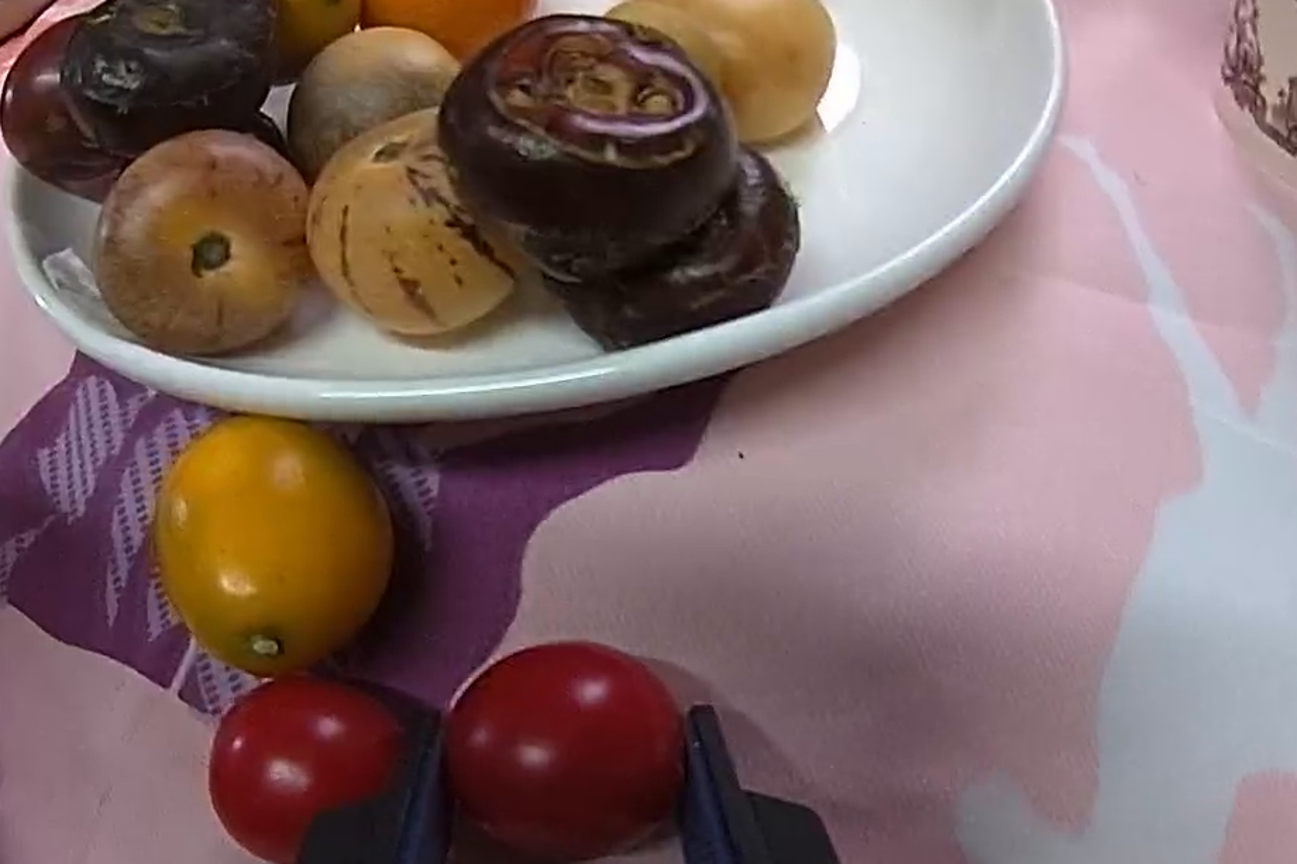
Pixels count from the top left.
1. How wide is the small red tomato at (x=561, y=737) where the fingers would close on it?
32 millimetres
2. What's the depth of the small red tomato at (x=561, y=737) in this frame?
107 millimetres
3. Work out how far the white oval plate at (x=936, y=120) is from the small red tomato at (x=561, y=737).
146 millimetres
